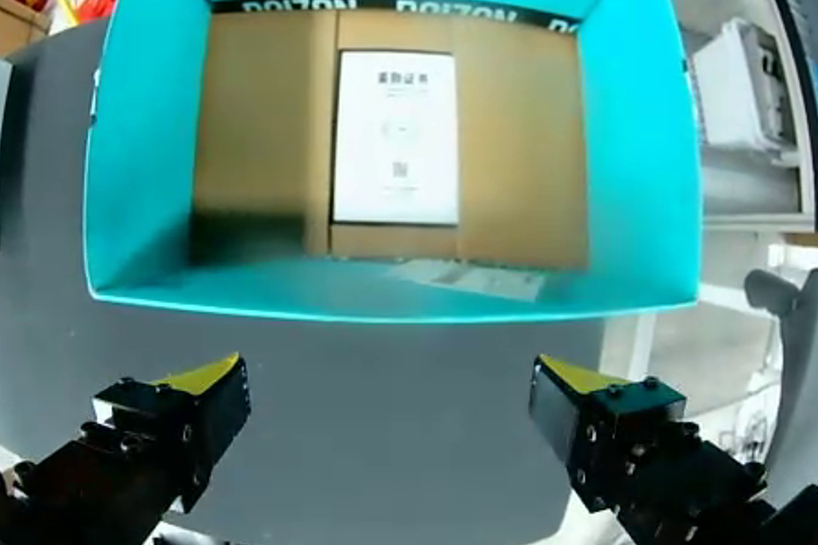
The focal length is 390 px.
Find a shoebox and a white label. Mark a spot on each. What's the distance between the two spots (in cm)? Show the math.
Shoebox: at (437, 149), depth ~ 34.6 cm
White label: at (397, 158), depth ~ 34.6 cm
Difference in the image plane ~ 3.8 cm
Depth difference = 34.6 - 34.6 = 0.0 cm
Distance = sqrt(difference in the image plane**2 + depth difference**2) = sqrt(3.8**2 + 0.0**2) = 3.8 cm
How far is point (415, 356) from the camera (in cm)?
35.2
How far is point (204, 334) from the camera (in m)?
0.35
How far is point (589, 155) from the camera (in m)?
0.34
